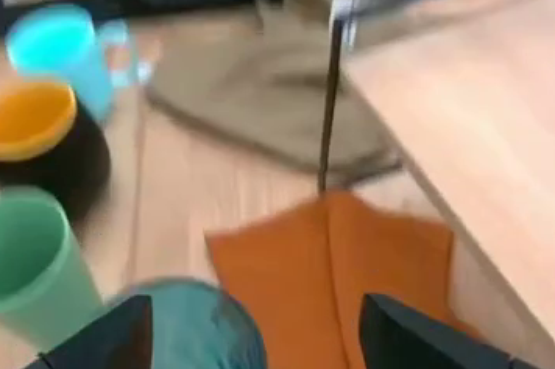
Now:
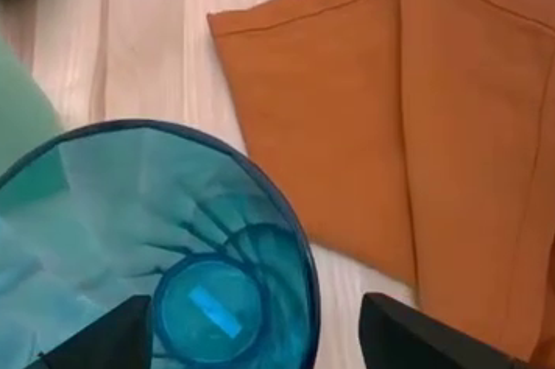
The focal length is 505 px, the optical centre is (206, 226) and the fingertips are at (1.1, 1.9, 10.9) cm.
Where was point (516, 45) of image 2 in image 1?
[403, 253]
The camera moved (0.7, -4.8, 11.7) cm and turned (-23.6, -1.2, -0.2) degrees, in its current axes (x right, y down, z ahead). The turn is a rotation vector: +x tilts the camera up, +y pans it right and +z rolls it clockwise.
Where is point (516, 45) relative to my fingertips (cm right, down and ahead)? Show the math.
Same point in image 1: (403, 253)
Lens distortion: small
Corrected for the turn = (403, 253) rotated by (23.6, 1.2, 0.2) degrees = (429, 37)
Parallax in x = 429 − 516 = -87 px
Pixels from centre = 429 − 206 = 223 px
Depth = (focal length × move right − pixels from centre × move ahead) / parallax = (505 × 0.7 − 223 × 11.7) / (-87) = (353.5 − 2609.1) / (-87) = -2255.6 / (-87) = 25.9 cm
Right of the camera ≈ 16.1 cm
Down from the camera ≈ -9.4 cm
Offset = (right, down, depth) − fingertips = (16.1, -9.4, 25.9) − (1.1, 1.9, 10.9) = (15.0, -11.3, 15.0) cm
If I closed now, would that point be between the fingertips? no
